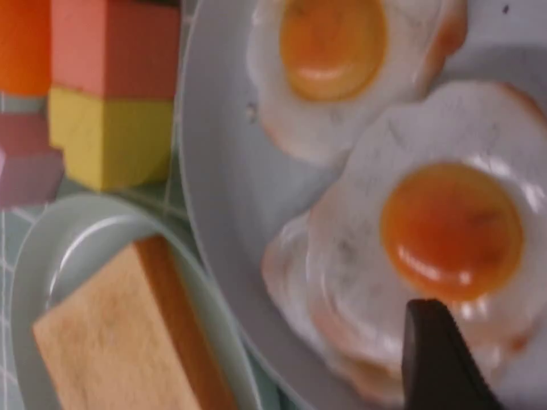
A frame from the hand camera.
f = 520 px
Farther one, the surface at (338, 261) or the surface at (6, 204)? surface at (6, 204)
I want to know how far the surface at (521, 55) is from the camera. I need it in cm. 14.1
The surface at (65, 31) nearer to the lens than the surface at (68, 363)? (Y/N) Y
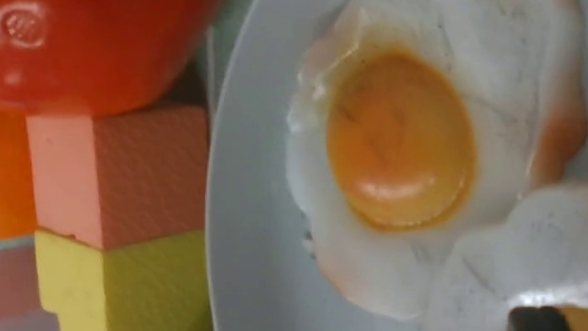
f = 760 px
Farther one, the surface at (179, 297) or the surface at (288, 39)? surface at (179, 297)
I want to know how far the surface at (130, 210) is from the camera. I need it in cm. 21.3
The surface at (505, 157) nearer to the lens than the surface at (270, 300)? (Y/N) Y
